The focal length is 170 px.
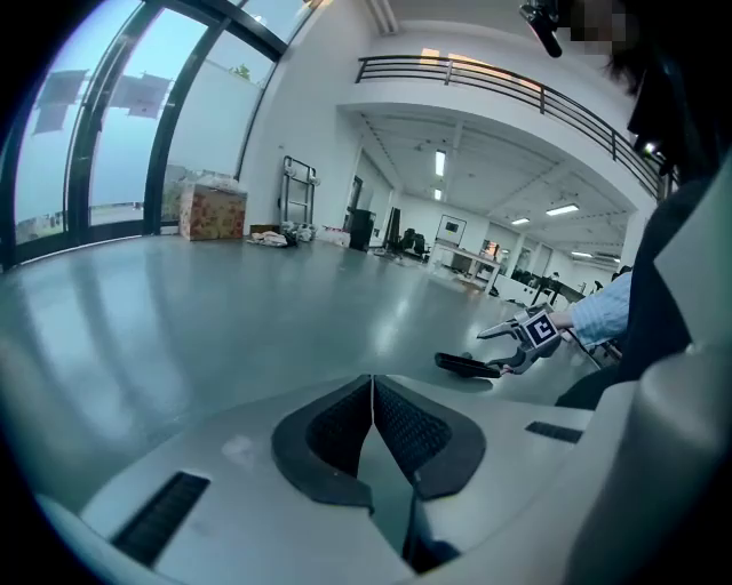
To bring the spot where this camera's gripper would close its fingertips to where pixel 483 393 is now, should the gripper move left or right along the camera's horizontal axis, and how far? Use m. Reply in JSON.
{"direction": "right", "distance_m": 0.324}

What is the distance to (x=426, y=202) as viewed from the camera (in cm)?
610.5

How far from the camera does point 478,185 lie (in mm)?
3807

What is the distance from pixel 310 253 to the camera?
1.597m

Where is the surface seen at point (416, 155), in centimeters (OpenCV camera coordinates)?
(117.3, -342.8, 358.2)

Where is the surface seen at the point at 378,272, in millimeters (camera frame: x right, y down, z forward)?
(74, -184, 1525)

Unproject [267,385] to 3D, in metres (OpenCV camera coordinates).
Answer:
(-0.211, 0.191, 0.303)

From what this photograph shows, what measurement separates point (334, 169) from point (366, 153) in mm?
1672

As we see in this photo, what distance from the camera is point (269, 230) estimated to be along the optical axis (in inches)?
79.51

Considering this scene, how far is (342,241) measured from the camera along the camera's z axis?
356.6 cm

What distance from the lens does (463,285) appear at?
215.4 centimetres

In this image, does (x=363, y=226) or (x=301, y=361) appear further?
(x=363, y=226)

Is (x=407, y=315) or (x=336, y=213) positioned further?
(x=336, y=213)

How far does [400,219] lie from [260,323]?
702.8 cm

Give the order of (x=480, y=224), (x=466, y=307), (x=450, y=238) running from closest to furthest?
(x=466, y=307) < (x=450, y=238) < (x=480, y=224)

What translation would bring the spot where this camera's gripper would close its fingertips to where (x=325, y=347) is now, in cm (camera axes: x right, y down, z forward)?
(-13.2, 10.1, 35.7)

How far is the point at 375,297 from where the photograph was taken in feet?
3.037

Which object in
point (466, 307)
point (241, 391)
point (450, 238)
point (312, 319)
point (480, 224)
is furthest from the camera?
point (480, 224)

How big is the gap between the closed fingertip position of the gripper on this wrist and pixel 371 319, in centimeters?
58.6

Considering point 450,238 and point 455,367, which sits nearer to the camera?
point 455,367

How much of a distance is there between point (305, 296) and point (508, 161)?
417.9cm

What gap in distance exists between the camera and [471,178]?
3.611 m

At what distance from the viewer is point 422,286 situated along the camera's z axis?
4.775 feet

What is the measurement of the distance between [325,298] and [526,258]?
8.278 meters

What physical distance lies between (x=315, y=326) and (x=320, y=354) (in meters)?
0.135

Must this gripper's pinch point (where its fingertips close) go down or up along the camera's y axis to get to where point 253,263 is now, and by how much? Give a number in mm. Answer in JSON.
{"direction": "up", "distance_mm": 239}

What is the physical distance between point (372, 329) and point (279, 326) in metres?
0.314
